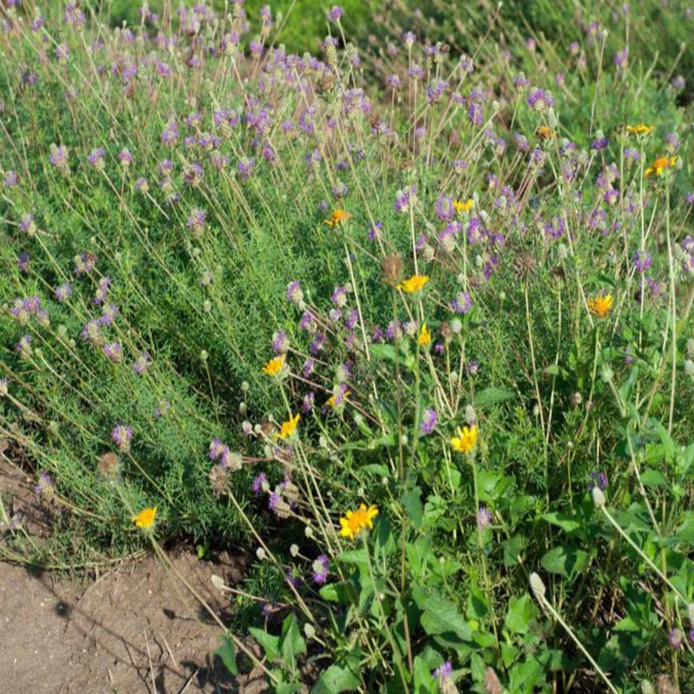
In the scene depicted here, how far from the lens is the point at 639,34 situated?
5.31 m

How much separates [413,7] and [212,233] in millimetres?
3686

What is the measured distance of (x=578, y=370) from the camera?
2.43 metres

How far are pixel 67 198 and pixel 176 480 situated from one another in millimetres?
1315

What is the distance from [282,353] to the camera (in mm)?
2520

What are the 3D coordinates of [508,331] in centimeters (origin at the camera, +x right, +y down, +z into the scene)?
(44, -4, 274)

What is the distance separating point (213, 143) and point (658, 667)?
6.29 feet

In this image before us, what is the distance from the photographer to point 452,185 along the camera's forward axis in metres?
3.62

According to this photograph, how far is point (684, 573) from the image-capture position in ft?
6.34

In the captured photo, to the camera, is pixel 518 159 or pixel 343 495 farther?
pixel 518 159

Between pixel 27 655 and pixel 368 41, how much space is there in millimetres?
4832

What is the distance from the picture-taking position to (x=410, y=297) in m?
1.99

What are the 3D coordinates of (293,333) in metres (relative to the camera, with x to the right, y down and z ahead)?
(-0.15, -0.04, 2.82)

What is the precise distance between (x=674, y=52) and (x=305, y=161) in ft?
9.01

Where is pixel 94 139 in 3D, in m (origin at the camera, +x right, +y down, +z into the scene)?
(-0.92, -0.75, 3.69)

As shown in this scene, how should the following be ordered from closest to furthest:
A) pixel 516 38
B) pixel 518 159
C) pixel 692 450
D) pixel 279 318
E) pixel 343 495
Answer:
pixel 692 450
pixel 343 495
pixel 279 318
pixel 518 159
pixel 516 38

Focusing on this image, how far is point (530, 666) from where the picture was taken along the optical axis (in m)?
2.03

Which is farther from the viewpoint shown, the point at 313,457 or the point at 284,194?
the point at 284,194

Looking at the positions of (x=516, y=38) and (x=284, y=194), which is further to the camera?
(x=516, y=38)

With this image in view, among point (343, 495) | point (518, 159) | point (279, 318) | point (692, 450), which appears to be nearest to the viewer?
point (692, 450)

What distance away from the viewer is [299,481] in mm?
2535

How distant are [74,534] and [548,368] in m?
1.36

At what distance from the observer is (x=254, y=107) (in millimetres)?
3553
